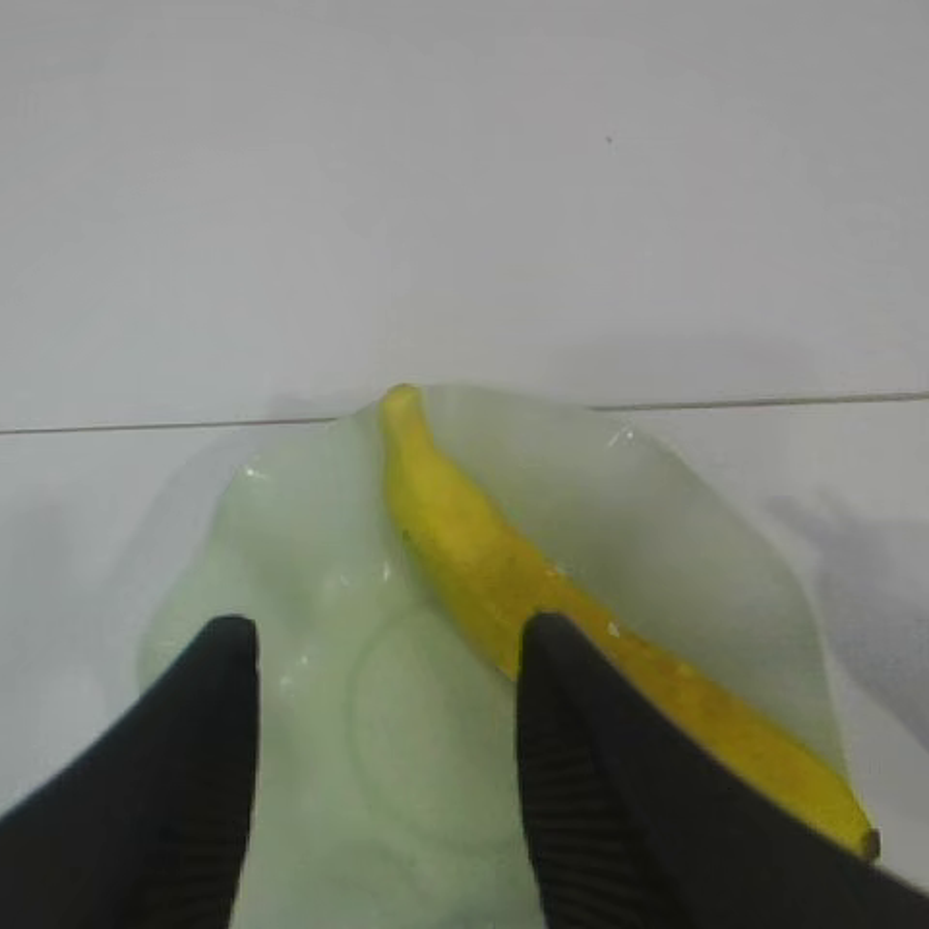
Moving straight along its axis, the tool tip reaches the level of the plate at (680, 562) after 0.20 meters.
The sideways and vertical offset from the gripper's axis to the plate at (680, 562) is 0.11 meters right and 0.09 meters down.
